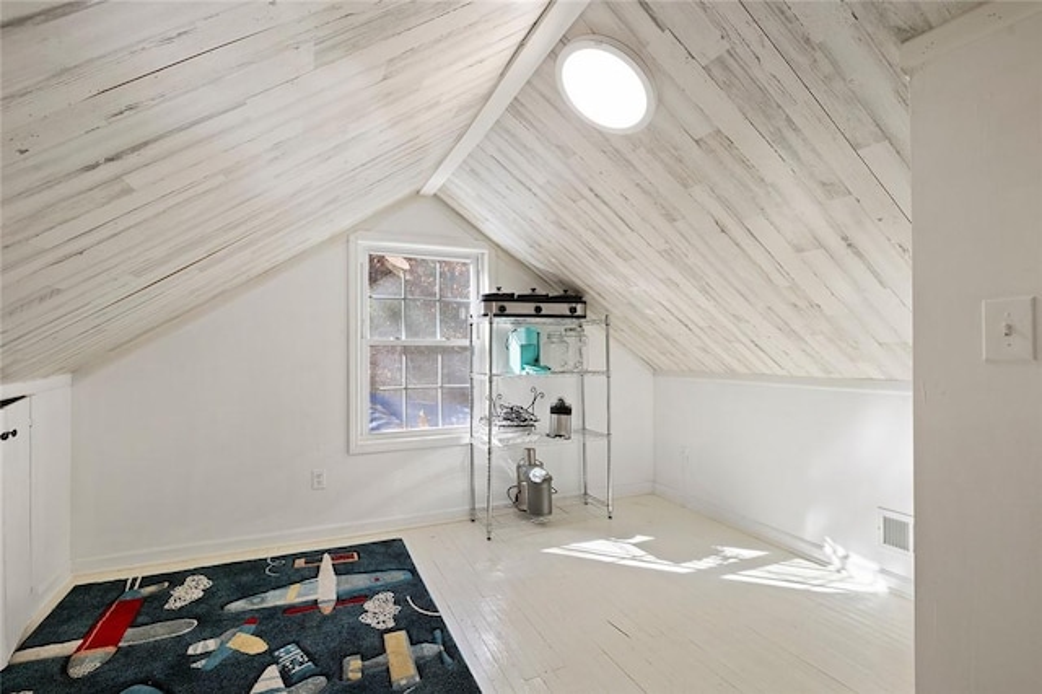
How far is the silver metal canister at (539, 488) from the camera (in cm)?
326.4
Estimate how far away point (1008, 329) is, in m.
0.948
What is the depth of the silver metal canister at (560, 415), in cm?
341.0
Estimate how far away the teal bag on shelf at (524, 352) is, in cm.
344.1
